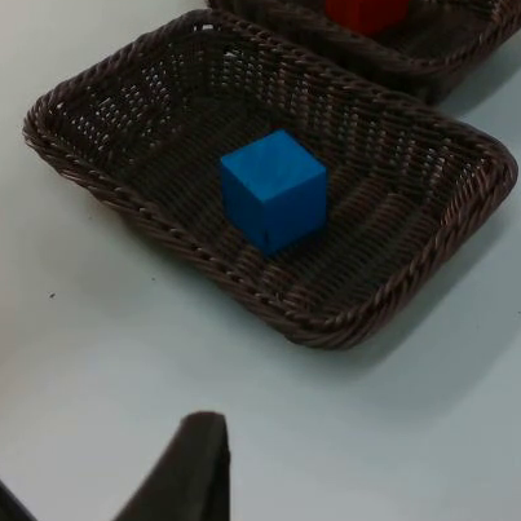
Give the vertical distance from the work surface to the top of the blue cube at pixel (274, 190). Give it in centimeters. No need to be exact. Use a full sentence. The top of the blue cube at pixel (274, 190) is 6 cm above the work surface.
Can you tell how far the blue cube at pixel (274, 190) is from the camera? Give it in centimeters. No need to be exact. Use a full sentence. Along the camera's viewing axis, the blue cube at pixel (274, 190) is 47 cm out.
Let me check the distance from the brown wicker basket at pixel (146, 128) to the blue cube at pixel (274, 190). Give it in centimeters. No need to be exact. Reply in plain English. Straight-line distance, the brown wicker basket at pixel (146, 128) to the blue cube at pixel (274, 190): 16 cm.
